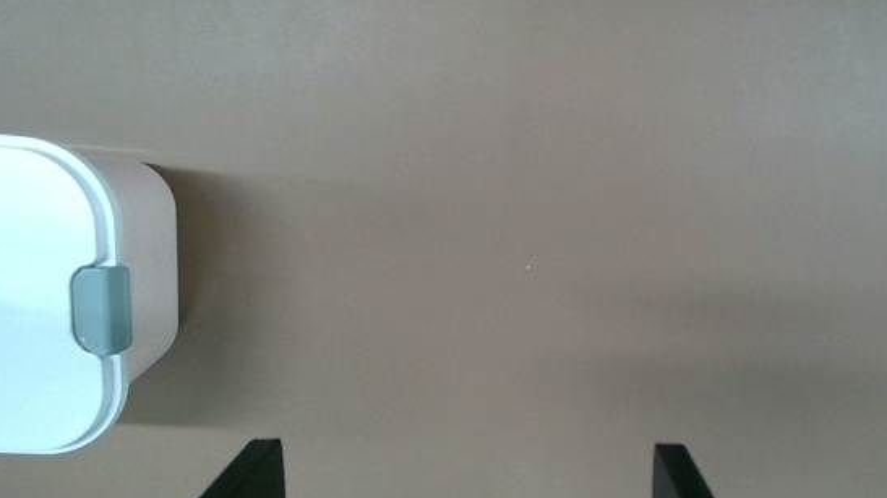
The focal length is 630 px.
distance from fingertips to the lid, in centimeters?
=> 41.4 cm
